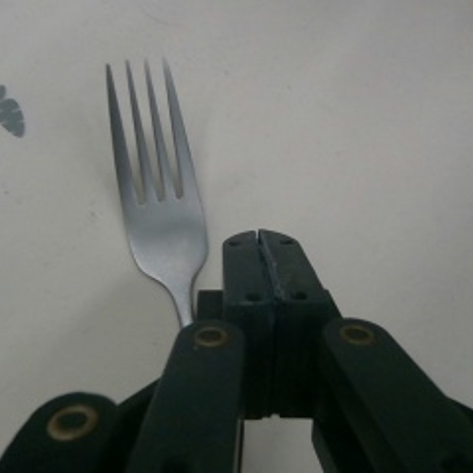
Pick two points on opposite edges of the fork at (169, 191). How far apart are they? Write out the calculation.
Physical size ~ 2.4 cm
Opposite edges: (120, 200), (196, 187)
Size in the image = sqrt((196 - 120)**2 + (200 - 187)**2) = 77 px
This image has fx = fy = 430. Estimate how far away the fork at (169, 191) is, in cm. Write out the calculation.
Depth = focal length * physical size / size in the image = 430 * 2.4 / 77 = 13.4 cm
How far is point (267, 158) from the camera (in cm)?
14.5
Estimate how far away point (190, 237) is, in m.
0.13
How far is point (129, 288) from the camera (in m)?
0.13
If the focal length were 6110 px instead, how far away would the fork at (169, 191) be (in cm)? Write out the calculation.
Depth = focal length * physical size / size in the image = 6110 * 2.4 / 77 = 190.4 cm
